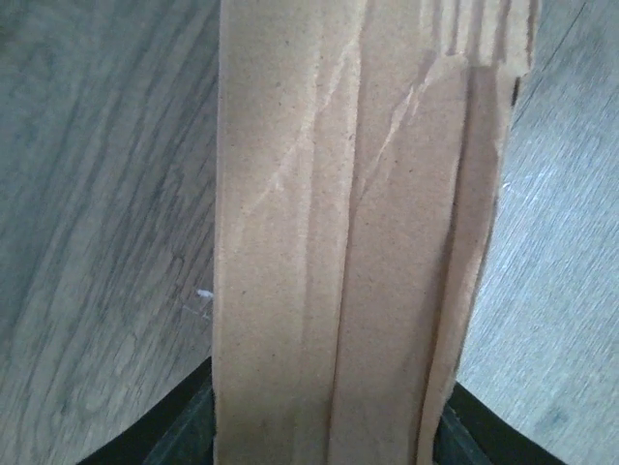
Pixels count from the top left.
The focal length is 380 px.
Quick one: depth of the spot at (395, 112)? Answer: 2.5 inches
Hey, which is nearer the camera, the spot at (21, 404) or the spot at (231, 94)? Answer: the spot at (231, 94)
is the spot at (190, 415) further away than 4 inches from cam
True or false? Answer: false
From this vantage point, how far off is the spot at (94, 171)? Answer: 6.8 inches
